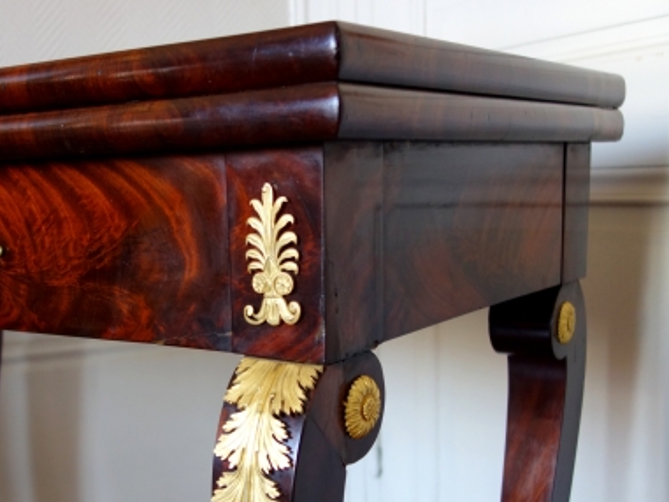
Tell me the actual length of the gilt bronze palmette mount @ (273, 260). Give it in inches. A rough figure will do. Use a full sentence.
At full length, the gilt bronze palmette mount @ (273, 260) measures close to 3 in.

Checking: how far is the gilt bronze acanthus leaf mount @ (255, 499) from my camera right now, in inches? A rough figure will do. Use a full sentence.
The camera sees the gilt bronze acanthus leaf mount @ (255, 499) at a depth of 36 in.

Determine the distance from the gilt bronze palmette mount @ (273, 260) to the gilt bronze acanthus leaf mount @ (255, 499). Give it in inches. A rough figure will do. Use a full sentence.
The vector from the gilt bronze palmette mount @ (273, 260) to the gilt bronze acanthus leaf mount @ (255, 499) has a length of 6 in.

